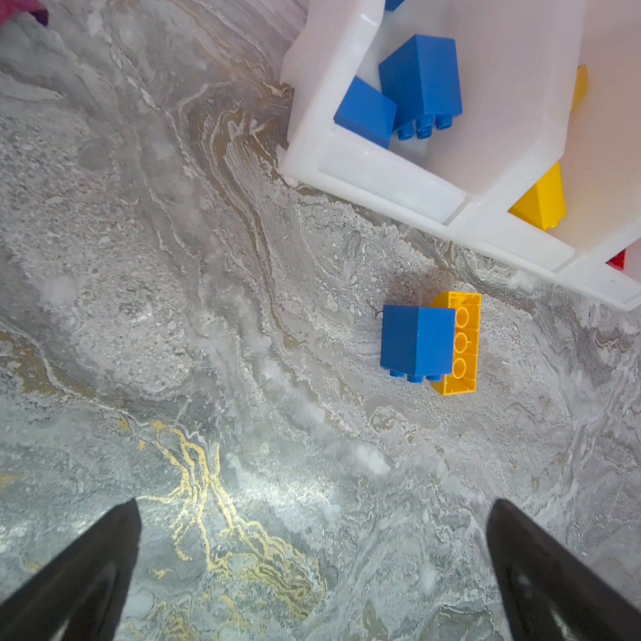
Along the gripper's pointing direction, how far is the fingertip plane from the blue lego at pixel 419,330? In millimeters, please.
about 121mm
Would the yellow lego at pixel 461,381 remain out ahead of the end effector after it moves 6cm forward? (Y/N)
Y
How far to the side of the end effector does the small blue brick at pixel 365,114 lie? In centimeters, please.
right 2.9cm
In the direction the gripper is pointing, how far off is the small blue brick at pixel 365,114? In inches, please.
about 6.3in
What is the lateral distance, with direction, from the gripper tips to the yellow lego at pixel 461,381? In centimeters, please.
right 10.3cm
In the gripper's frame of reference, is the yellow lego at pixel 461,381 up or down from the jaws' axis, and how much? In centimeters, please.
down 6.3cm
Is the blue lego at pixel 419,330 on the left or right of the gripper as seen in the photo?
right
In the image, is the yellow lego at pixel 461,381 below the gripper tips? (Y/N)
N
